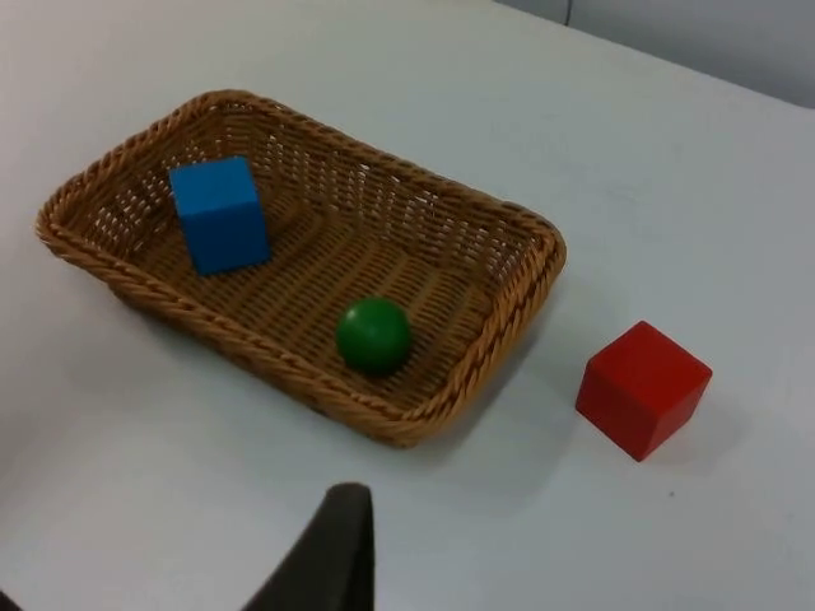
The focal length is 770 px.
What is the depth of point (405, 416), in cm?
38.4
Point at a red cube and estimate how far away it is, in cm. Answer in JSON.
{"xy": [643, 385], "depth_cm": 42.2}
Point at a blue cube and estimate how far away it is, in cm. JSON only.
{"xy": [219, 210], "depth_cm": 48.2}
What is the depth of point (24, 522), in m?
0.415
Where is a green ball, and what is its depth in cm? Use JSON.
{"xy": [375, 337], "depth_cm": 44.9}
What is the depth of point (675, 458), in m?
0.449
